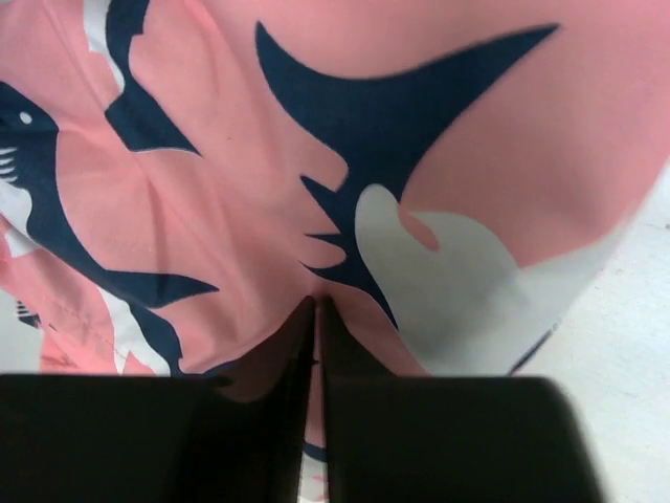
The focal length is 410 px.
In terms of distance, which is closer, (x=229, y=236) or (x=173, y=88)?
(x=173, y=88)

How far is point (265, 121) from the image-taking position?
11.6 centimetres

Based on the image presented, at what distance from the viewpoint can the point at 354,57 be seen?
0.101m

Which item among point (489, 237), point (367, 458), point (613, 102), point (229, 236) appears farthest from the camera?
point (229, 236)

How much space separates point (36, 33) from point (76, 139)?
0.033 m

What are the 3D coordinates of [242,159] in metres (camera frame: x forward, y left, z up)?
(0.124, 0.028, 0.030)

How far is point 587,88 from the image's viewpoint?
0.096 m

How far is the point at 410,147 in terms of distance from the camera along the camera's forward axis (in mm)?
111

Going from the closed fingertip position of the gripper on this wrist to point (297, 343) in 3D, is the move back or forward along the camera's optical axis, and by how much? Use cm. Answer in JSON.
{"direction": "back", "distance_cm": 4.8}

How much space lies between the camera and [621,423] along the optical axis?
0.178 metres

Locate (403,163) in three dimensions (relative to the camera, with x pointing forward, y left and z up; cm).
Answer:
(11.4, -1.9, 2.6)

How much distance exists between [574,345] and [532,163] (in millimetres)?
94

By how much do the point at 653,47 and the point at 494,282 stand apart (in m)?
0.067

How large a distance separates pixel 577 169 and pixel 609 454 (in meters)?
0.157

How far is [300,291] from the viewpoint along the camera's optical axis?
14.7 cm

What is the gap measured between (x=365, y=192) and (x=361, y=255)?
0.073 feet

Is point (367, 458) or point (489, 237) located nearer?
point (367, 458)

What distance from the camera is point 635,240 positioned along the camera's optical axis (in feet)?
0.450

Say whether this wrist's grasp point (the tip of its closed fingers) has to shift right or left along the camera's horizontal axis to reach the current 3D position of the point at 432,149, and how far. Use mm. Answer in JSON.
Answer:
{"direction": "right", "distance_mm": 33}

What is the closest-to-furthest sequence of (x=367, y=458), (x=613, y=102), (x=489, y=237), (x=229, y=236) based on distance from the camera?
(x=367, y=458), (x=613, y=102), (x=489, y=237), (x=229, y=236)

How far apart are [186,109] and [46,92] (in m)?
0.057

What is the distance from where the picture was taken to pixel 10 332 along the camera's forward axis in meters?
0.269

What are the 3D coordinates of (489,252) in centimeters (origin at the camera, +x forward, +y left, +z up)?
(12.0, -4.5, 0.2)

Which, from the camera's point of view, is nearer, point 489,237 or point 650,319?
point 489,237

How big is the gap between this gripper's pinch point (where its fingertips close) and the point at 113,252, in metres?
0.079

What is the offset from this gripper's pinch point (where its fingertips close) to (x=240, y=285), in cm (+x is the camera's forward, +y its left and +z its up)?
(0.0, 2.8, 0.6)

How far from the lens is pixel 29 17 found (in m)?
0.126
